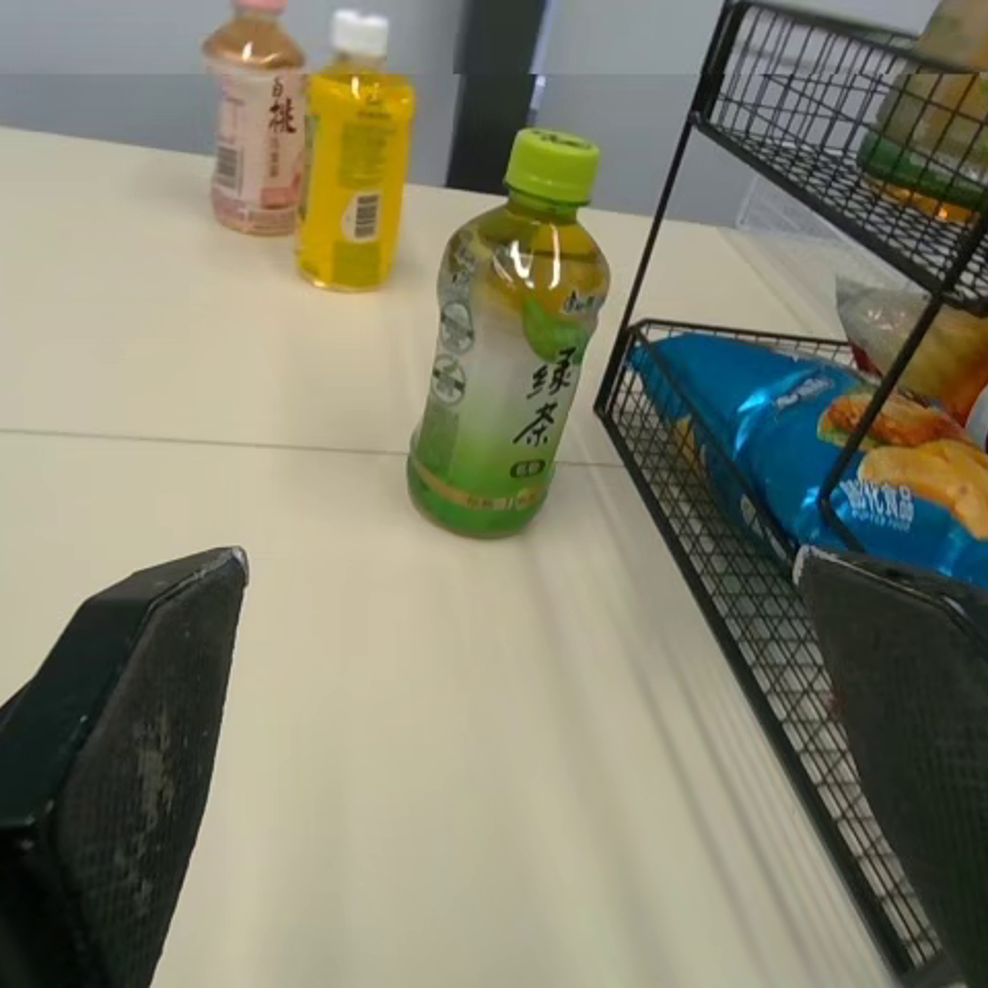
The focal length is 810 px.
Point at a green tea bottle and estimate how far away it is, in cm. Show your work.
Pixel: (505, 350)
Edges: (449, 527), (567, 135)
Size in pixels = √((567 − 449)² + (527 − 135)²) = 409 px
True size ≈ 15.3 cm
Depth = focal length × true size ÷ size in pixels = 810 × 15.3 ÷ 409 = 30.3 cm
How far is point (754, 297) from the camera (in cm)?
62.5
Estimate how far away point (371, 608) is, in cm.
29.9
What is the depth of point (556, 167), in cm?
26.5
